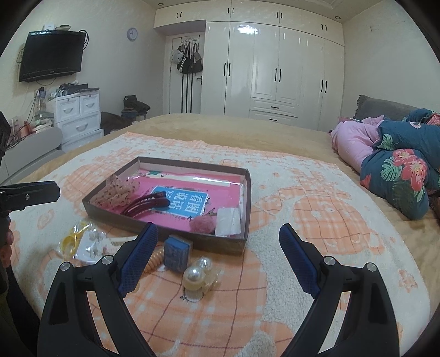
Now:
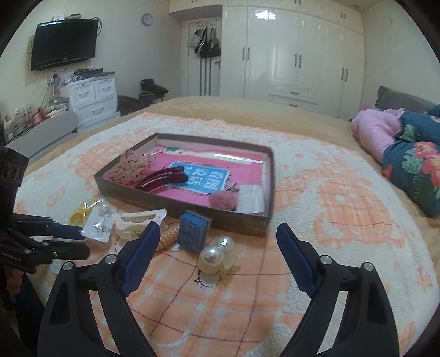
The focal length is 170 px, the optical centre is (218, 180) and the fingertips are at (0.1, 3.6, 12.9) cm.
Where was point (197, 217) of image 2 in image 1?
[179, 241]
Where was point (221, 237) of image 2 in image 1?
[201, 258]
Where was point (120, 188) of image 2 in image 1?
[107, 213]
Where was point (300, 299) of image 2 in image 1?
[277, 309]
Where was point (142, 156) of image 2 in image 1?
[127, 181]
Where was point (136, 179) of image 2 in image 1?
[121, 204]
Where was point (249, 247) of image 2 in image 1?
[228, 265]
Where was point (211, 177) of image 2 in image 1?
[192, 201]
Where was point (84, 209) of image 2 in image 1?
[75, 233]
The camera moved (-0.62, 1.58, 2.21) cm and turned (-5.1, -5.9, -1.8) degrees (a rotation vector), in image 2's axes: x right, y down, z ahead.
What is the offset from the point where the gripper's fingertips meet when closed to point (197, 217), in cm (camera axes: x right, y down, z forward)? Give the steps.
Same point in image 1: (179, 241)
Lens distortion: small
With the camera's turn undone = (179, 241) rotated by (5.1, 5.9, 1.8) degrees = (196, 223)
Parallax in y = 223 - 217 = 6 px, too small to triangulate
Estimated depth: about 18.6 cm
Right of the camera = (x - centre x) * depth / focal length = (197 - 218) * 18.6 / 170 = -2.3 cm
Down from the camera = (y - centre y) * depth / focal length = (217 - 180) * 18.6 / 170 = 4.0 cm
Offset = (right, down, depth) - fingertips = (-2.3, 4.0, 18.6) - (0.1, 3.6, 12.9) = (-2.4, 0.4, 5.7) cm
Between the fingers? no
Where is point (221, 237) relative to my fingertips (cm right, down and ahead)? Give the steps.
Same point in image 1: (201, 258)
Lens distortion: small
With the camera's turn undone = (201, 258) rotated by (5.1, 5.9, 1.8) degrees = (217, 240)
Parallax in x = 217 - 221 = -4 px, too small to triangulate
Estimated depth: about 17.8 cm
Right of the camera: about 0.3 cm
Down from the camera: about 6.2 cm
Offset = (right, down, depth) - fingertips = (0.3, 6.2, 17.8) - (0.1, 3.6, 12.9) = (0.2, 2.6, 4.9) cm
Between the fingers? no
